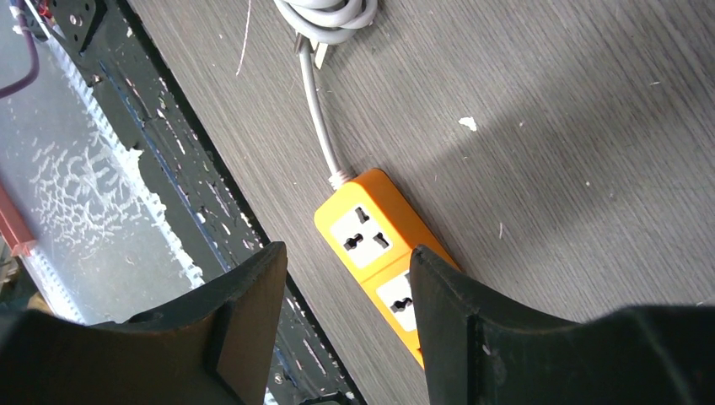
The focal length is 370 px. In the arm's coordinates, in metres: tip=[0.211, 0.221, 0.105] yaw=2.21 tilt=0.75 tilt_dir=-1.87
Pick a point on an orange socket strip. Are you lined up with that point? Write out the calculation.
Orange socket strip: pixel (380, 244)
Where the gripper would land if lowered vertically: (421, 196)
Offset right in the image ≈ -0.015 m
Offset up in the image ≈ -0.025 m
Image right, in the arm's axes = (cos(yaw), sin(yaw)) = (cos(2.21), sin(2.21)) = (-0.597, 0.803)
Image up, in the arm's axes = (-sin(yaw), cos(yaw)) = (-0.803, -0.597)
Move = offset right · image right + offset up · image up = -0.015 · (-0.597, 0.803) + (-0.025) · (-0.803, -0.597) = (0.029, 0.003) m
Target = tip + move = (0.211, 0.221) + (0.029, 0.003) = (0.240, 0.224) m
Distance to move = √(0.029² + 0.003²) = 0.029 m
Lined up (within 0.02 m)? 0.029 ≥ 0.02, so no
